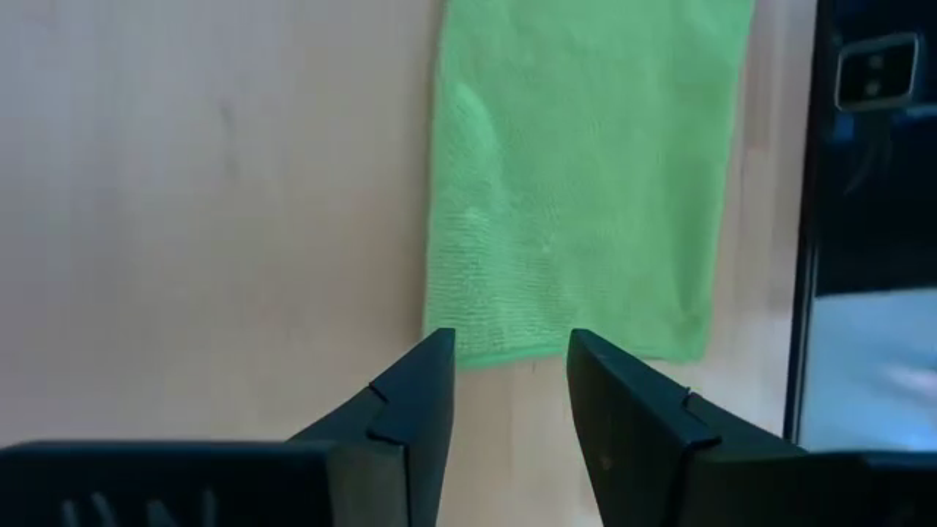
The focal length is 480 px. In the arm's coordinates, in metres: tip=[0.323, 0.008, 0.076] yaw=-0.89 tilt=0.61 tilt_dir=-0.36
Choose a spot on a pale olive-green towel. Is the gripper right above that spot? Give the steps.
Pale olive-green towel: at (583, 119)
Going straight down, the gripper lands at: (382, 306)
Gap right in the picture ≈ 0.105 m
Gap up in the picture ≈ 0.086 m
Picture right, in the arm's axes = (cos(yaw), sin(yaw)) = (cos(-0.89), sin(-0.89)) = (0.629, -0.777)
Picture up, in the arm's axes = (-sin(yaw), cos(yaw)) = (0.777, 0.629)
Move = gap right × picture right + gap up × picture up = 0.105 × (0.629, -0.777) + 0.086 × (0.777, 0.629) = (0.133, -0.027) m
Target = tip + move = (0.323, 0.008) + (0.133, -0.027) = (0.456, -0.019) m
Length of the move = √(0.133² + (-0.027)²) = 0.136 m
Lined up (within 0.02 m)? 0.136 ≥ 0.02, so no
